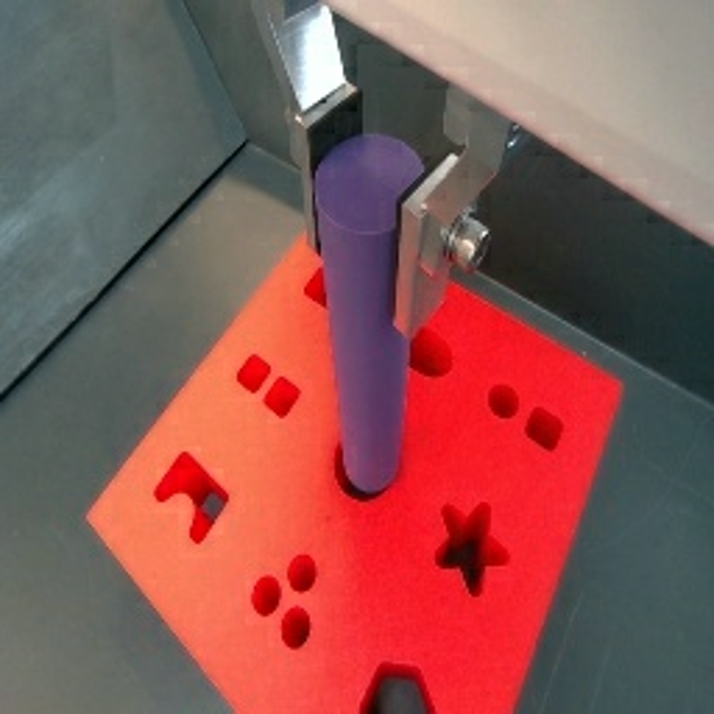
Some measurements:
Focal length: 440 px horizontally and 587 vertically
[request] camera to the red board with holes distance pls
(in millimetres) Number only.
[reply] 241
